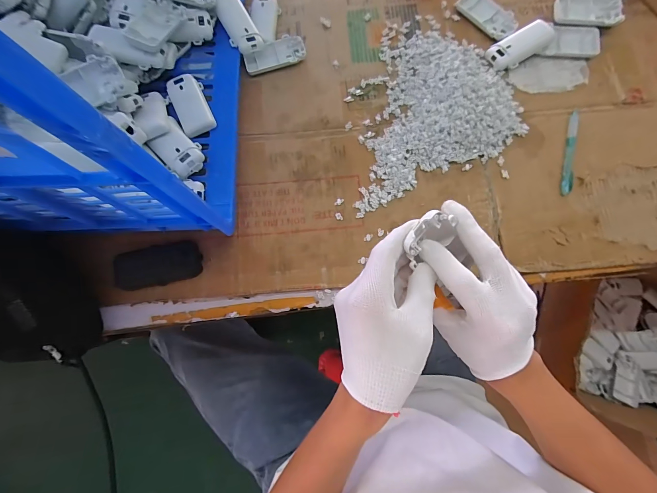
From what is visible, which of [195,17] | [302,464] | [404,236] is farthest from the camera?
[195,17]

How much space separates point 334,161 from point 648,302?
808 millimetres

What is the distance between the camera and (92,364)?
2.762 ft

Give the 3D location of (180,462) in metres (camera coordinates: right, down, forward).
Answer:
(-0.510, 0.742, 1.056)

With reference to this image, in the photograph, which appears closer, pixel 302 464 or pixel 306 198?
pixel 302 464

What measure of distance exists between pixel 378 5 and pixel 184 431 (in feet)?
4.36

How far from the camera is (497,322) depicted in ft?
0.76

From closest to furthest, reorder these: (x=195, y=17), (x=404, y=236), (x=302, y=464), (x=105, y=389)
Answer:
(x=404, y=236) → (x=302, y=464) → (x=195, y=17) → (x=105, y=389)

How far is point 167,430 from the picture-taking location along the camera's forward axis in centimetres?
104.1

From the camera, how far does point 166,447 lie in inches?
40.66

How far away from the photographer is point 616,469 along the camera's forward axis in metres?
0.27

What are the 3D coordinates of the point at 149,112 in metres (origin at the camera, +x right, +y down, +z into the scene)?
(-0.233, -0.175, 0.401)

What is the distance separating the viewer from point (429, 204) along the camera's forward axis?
426 millimetres

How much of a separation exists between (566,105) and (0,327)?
776 mm

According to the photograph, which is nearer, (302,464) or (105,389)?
(302,464)

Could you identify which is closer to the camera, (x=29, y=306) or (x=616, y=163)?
(x=29, y=306)

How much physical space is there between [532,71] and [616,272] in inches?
12.25

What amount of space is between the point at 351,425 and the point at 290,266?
0.22 m

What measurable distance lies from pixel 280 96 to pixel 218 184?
0.561ft

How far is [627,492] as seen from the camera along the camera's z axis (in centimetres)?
26.5

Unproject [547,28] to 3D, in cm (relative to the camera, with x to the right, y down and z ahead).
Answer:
(31.7, -31.7, 44.5)

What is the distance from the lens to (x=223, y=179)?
42.2 cm

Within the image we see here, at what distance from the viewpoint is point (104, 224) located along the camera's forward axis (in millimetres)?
371
